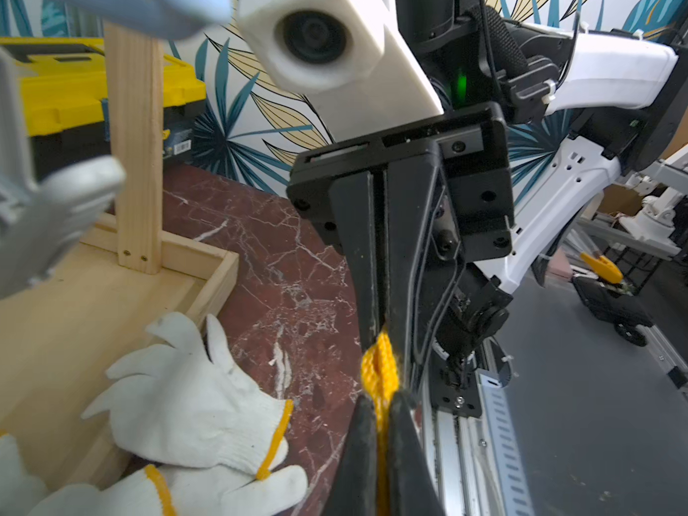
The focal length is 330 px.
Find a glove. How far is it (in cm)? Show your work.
Pixel: (194, 415)
Opposite edges: (122, 357), (280, 445)
Apparent size = sqrt((280 - 122)^2 + (445 - 357)^2) = 181 px
Physical size: about 17.3 cm
Depth = focal length * physical size / apparent size = 330 * 17.3 / 181 = 31.5 cm
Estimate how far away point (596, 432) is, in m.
0.486
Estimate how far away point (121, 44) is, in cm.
30.8
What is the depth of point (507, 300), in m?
0.435
